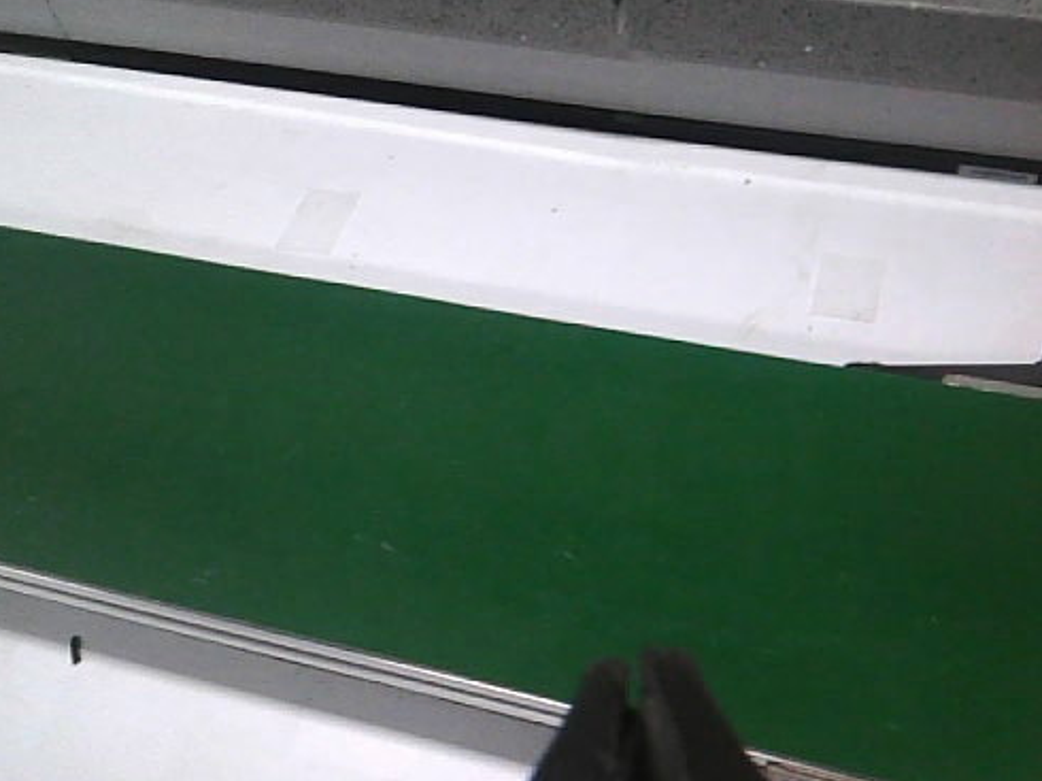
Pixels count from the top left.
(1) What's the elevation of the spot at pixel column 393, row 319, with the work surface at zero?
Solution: around 7.1cm
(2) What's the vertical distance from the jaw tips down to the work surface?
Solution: around 25.7cm
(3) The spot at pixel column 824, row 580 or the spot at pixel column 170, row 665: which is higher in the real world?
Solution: the spot at pixel column 824, row 580
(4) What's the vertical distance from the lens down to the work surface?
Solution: around 37.1cm
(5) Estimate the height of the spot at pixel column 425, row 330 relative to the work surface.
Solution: around 7.1cm
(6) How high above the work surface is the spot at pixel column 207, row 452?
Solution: around 7.0cm
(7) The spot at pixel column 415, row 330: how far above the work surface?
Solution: around 7.1cm
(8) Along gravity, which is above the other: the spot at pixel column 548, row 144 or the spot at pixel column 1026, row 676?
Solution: the spot at pixel column 1026, row 676
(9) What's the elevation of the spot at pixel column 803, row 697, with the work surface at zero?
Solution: around 6.9cm
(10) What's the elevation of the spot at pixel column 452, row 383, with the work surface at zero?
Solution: around 7.1cm
